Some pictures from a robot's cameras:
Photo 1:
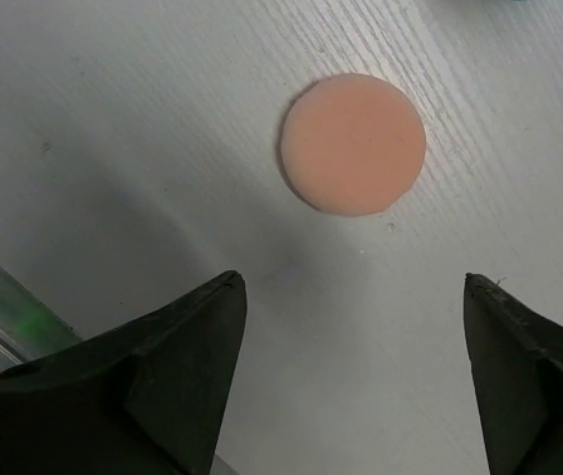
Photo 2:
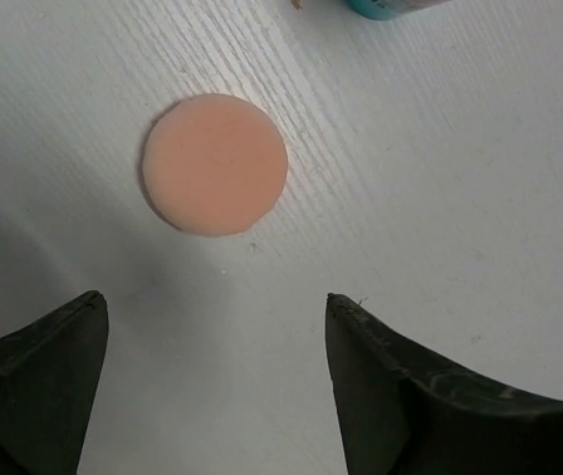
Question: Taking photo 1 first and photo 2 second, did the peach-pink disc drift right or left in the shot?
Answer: left

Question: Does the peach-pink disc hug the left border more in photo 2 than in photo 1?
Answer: yes

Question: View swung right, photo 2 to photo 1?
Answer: no

